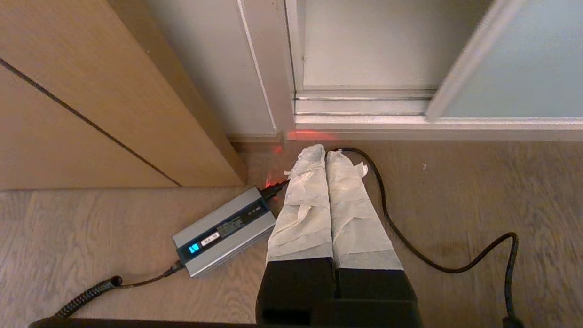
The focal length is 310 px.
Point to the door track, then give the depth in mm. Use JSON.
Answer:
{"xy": [363, 102], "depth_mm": 744}

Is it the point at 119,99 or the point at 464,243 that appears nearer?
the point at 119,99

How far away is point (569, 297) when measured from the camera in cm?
62.4

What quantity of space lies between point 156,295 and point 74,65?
0.539 meters

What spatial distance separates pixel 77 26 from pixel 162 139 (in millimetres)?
237

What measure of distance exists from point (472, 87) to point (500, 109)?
135 mm

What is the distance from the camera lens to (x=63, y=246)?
746 millimetres

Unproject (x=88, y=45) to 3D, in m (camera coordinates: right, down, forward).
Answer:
(-0.204, -0.119, 0.309)

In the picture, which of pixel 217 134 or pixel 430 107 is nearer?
pixel 217 134

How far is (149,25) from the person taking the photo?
1.066 ft

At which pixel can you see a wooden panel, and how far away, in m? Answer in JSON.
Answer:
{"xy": [85, 90], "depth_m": 0.380}

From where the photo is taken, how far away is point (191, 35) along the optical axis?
44.6cm

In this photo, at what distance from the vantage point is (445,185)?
2.384 ft

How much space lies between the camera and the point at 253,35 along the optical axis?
17.94 inches

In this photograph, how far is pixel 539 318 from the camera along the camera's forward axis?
2.015 ft

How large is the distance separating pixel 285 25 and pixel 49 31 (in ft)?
0.972

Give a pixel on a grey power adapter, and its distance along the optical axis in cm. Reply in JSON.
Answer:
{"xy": [224, 231], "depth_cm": 67.0}

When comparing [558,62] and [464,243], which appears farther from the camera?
[464,243]

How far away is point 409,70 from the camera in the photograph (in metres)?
0.759

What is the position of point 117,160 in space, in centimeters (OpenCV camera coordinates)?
(-33.8, -0.7, 59.3)
